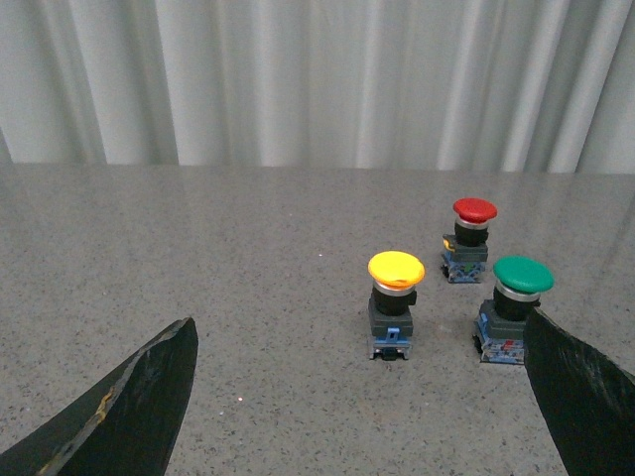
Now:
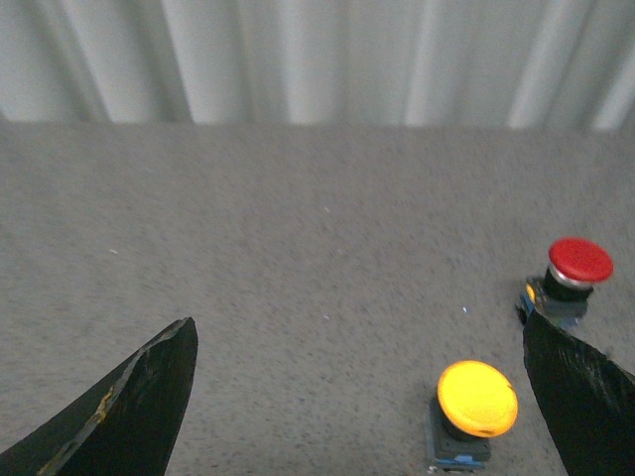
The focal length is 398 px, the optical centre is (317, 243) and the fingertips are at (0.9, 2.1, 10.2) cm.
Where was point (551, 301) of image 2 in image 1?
[461, 247]
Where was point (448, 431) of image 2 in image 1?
[379, 306]
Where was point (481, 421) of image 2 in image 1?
[398, 276]
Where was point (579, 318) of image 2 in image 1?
[484, 262]
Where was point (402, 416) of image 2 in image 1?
[349, 330]
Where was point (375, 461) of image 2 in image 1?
[326, 356]
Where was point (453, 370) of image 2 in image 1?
[379, 255]
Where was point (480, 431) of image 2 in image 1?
[397, 281]
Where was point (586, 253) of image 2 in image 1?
[479, 204]
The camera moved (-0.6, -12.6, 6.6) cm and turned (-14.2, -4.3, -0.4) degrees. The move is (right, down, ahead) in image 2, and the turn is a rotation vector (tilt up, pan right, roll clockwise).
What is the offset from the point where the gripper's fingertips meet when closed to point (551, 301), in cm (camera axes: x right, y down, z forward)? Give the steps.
Match in image 1: (461, 247)
Lens distortion: small
With the camera's turn undone = (461, 247) rotated by (14.2, 4.3, 0.4) degrees = (501, 146)
Parallax in y = 146 - 301 = -155 px
Pixels from centre = 146 - 243 = -97 px
Depth = (focal length * move down - pixels from centre * move ahead) / parallax = (398 * (-12.6) - (-97) * 6.6) / (-155) = (-5014.8 - (-640.2)) / (-155) = -4374.6 / (-155) = 28.2 cm
Right of the camera ≈ 16.8 cm
Down from the camera ≈ 4.2 cm
Offset = (right, down, depth) - fingertips = (16.8, 4.2, 28.2) - (0.9, 2.1, 10.2) = (15.9, 2.1, 18.0) cm
Between the fingers? no
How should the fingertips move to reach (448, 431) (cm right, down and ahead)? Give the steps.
Match in image 1: (379, 306)
Lens distortion: small
With the camera's turn undone = (379, 306) rotated by (14.2, 4.3, 0.4) degrees = (409, 207)
Parallax in y = 207 - 431 = -224 px
Pixels from centre = 207 - 243 = -36 px
Depth = (focal length * move down - pixels from centre * move ahead) / parallax = (398 * (-12.6) - (-36) * 6.6) / (-224) = (-5014.8 - (-237.6)) / (-224) = -4777.2 / (-224) = 21.3 cm
Right of the camera ≈ 7.1 cm
Down from the camera ≈ 10.2 cm
Offset = (right, down, depth) - fingertips = (7.1, 10.2, 21.3) - (0.9, 2.1, 10.2) = (6.2, 8.1, 11.1) cm
Between the fingers? no
